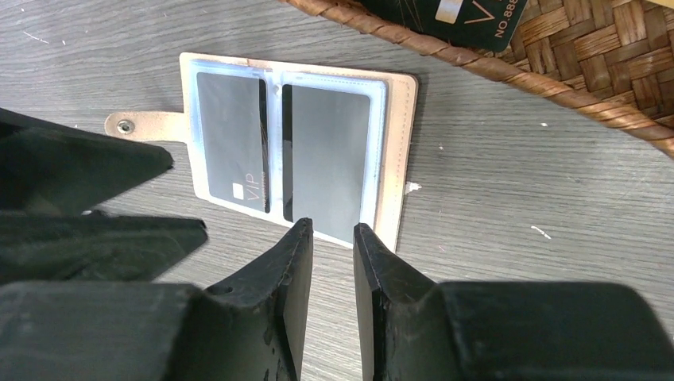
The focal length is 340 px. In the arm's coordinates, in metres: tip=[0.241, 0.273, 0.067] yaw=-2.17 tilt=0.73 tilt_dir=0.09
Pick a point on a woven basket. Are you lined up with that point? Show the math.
Woven basket: at (586, 57)
Going straight down, the gripper lands at: (374, 198)
Gap right in the image ≈ 0.082 m
Gap up in the image ≈ 0.072 m
Image right, in the arm's axes = (cos(yaw), sin(yaw)) = (cos(-2.17), sin(-2.17)) = (-0.564, -0.826)
Image up, in the arm's axes = (-sin(yaw), cos(yaw)) = (0.826, -0.564)
Move = gap right · image right + gap up · image up = 0.082 · (-0.564, -0.826) + 0.072 · (0.826, -0.564) = (0.013, -0.108) m
New position = tip + move = (0.241, 0.273) + (0.013, -0.108) = (0.254, 0.165) m
Length of the move = √(0.013² + (-0.108)²) = 0.109 m
Lined up (within 0.02 m)? 0.109 ≥ 0.02, so no
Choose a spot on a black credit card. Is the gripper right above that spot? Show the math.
Black credit card: at (471, 23)
Going straight down, the gripper lands at: (374, 198)
Gap right in the image ≈ 0.041 m
Gap up in the image ≈ 0.084 m
Image right, in the arm's axes = (cos(yaw), sin(yaw)) = (cos(-2.17), sin(-2.17)) = (-0.564, -0.826)
Image up, in the arm's axes = (-sin(yaw), cos(yaw)) = (0.826, -0.564)
Move = gap right · image right + gap up · image up = 0.041 · (-0.564, -0.826) + 0.084 · (0.826, -0.564) = (0.046, -0.081) m
New position = tip + move = (0.241, 0.273) + (0.046, -0.081) = (0.287, 0.192) m
Length of the move = √(0.046² + (-0.081)²) = 0.093 m
Lined up (within 0.02 m)? 0.093 ≥ 0.02, so no
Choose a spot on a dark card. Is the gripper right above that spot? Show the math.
Dark card: at (232, 95)
Going straight down, the gripper lands at: (374, 198)
Gap right in the image ≈ -0.093 m
Gap up in the image ≈ 0.050 m
Image right, in the arm's axes = (cos(yaw), sin(yaw)) = (cos(-2.17), sin(-2.17)) = (-0.564, -0.826)
Image up, in the arm's axes = (-sin(yaw), cos(yaw)) = (0.826, -0.564)
Move = gap right · image right + gap up · image up = -0.093 · (-0.564, -0.826) + 0.050 · (0.826, -0.564) = (0.094, 0.049) m
New position = tip + move = (0.241, 0.273) + (0.094, 0.049) = (0.335, 0.322) m
Length of the move = √(0.094² + 0.049²) = 0.106 m
Lined up (within 0.02 m)? 0.106 ≥ 0.02, so no
